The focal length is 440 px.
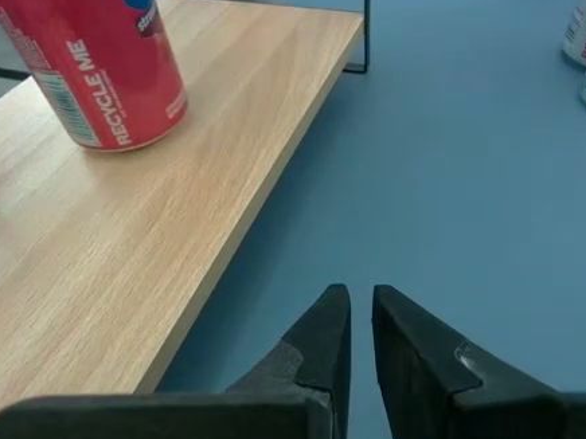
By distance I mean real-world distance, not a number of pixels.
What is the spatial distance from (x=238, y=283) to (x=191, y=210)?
0.049 m

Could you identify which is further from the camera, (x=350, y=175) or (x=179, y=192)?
(x=350, y=175)

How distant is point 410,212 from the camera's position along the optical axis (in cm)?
24.9

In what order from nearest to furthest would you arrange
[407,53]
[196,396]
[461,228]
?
[196,396] < [461,228] < [407,53]

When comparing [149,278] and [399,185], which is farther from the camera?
[399,185]

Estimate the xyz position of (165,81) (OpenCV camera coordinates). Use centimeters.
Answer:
(-6.3, -6.9, 22.4)

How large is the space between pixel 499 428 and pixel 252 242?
0.206m

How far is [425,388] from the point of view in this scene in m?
0.065

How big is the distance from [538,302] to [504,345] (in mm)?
31

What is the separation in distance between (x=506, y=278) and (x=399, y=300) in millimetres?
143

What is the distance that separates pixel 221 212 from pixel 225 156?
0.040 m

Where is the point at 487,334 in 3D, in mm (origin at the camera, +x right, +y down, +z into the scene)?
(88, 52, 190)

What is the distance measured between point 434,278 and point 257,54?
0.629 feet

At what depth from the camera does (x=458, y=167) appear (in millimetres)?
273

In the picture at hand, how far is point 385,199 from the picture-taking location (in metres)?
0.258

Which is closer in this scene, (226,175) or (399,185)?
(226,175)

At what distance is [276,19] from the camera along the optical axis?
1.081 ft

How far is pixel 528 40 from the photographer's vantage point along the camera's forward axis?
36.4 cm

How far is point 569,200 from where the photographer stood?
0.801ft

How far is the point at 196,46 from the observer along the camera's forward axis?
0.316 metres

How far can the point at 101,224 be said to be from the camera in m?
0.196

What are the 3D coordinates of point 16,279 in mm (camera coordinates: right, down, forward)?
(-109, 24, 176)

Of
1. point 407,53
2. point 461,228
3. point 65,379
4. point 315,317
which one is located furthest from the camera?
point 407,53
